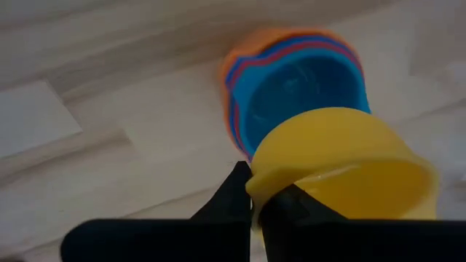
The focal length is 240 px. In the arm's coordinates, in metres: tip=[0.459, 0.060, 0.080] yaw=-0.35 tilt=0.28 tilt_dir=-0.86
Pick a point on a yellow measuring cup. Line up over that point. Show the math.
Yellow measuring cup: at (333, 151)
Going straight down, the gripper lands at: (239, 142)
Error right in the picture ~ 0.023 m
Error up in the picture ~ 0.020 m, after correcting for the viewing angle (in raw pixels, the point is below the landing spot)
Picture right, in the arm's axes = (cos(yaw), sin(yaw)) = (cos(-0.35), sin(-0.35)) = (0.939, -0.343)
Picture up, in the arm's axes = (-sin(yaw), cos(yaw)) = (0.343, 0.939)
Move = error right * picture right + error up * picture up = 0.023 * (0.939, -0.343) + 0.020 * (0.343, 0.939) = (0.028, 0.011) m
Goal = tip + move = (0.459, 0.060) + (0.028, 0.011) = (0.487, 0.071) m
Length of the move = sqrt(0.028**2 + 0.011**2) = 0.030 m
Lined up before moving (within 0.02 m)? 0.030 >= 0.02, so no
